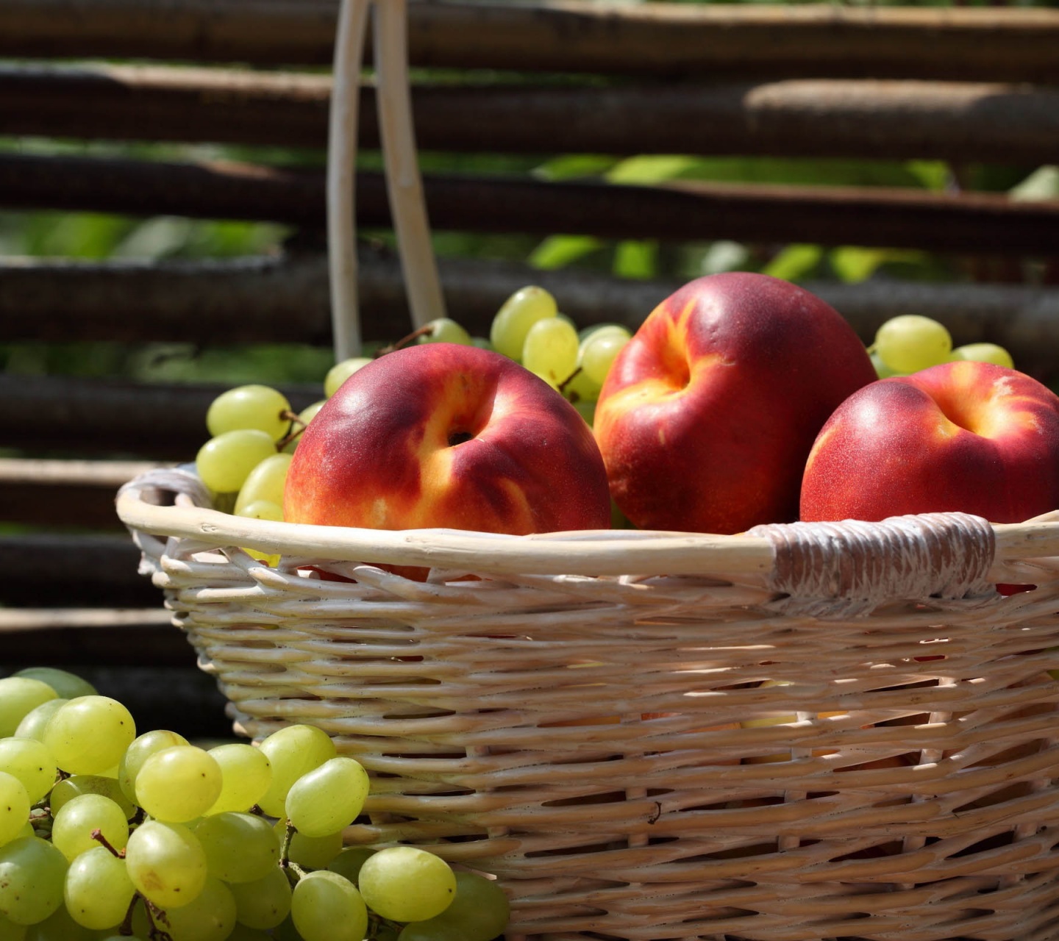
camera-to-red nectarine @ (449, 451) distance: 36.6 centimetres
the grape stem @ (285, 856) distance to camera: 35.1 centimetres
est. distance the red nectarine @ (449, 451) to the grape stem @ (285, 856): 9.2 centimetres
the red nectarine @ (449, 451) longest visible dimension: 6.5 centimetres
